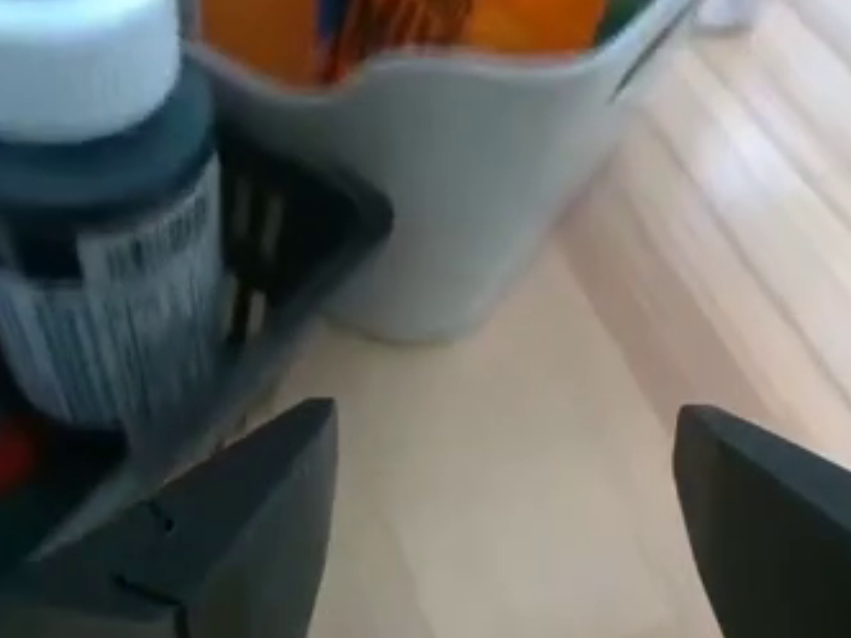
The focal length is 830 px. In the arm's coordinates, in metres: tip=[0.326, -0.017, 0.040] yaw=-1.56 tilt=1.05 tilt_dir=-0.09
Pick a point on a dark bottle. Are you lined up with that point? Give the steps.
Dark bottle: at (67, 208)
Where the gripper would land if lowered straight down: (450, 583)
Gap right in the image ≈ -0.057 m
Gap up in the image ≈ 0.011 m
Image right, in the arm's axes = (cos(yaw), sin(yaw)) = (cos(-1.56), sin(-1.56)) = (0.011, -1.000)
Image up, in the arm's axes = (-sin(yaw), cos(yaw)) = (1.000, 0.011)
Move = gap right * image right + gap up * image up = -0.057 * (0.011, -1.000) + 0.011 * (1.000, 0.011) = (0.010, 0.057) m
Goal = tip + move = (0.326, -0.017) + (0.010, 0.057) = (0.336, 0.040) m
Length of the move = sqrt(0.010^2 + 0.057^2) = 0.058 m
Lined up (within 0.02 m)? 0.058 >= 0.02, so no
